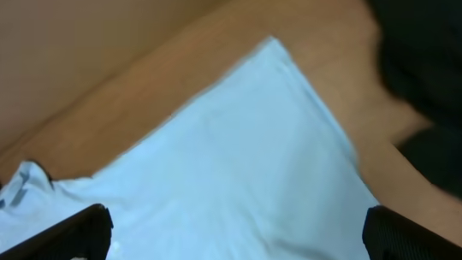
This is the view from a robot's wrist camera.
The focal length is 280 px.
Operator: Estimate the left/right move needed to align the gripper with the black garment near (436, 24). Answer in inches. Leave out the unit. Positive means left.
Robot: -10.1
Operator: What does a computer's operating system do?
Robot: It manages the computer's hardware and lets other programs run on it.
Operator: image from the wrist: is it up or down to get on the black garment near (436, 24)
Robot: up
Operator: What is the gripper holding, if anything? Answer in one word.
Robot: Nothing
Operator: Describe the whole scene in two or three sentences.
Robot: A pale blue cloth lies spread out on a brown surface, reaching from the bottom of the photo towards the top. Something dark and soft-looking sits at the upper right, and two black gripper tips show at the bottom corners. The picture is rather blurry.
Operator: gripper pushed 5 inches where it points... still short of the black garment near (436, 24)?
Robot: Yes.
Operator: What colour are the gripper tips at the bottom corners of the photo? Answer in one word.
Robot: Black
